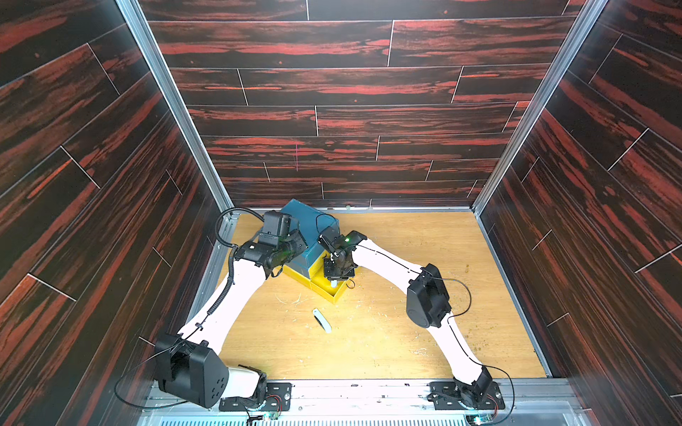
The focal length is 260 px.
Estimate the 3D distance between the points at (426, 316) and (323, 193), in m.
0.770
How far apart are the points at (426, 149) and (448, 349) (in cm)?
71.9
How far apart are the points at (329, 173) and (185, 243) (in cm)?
60.8
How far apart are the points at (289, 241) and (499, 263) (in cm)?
91.7
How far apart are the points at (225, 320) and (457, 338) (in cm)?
51.5
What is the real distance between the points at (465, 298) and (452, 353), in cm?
38.1
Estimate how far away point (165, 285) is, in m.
0.827
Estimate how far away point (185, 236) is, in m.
0.946
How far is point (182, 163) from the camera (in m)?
0.923
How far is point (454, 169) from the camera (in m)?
1.086
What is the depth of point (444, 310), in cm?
62.3
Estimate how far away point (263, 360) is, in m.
0.825
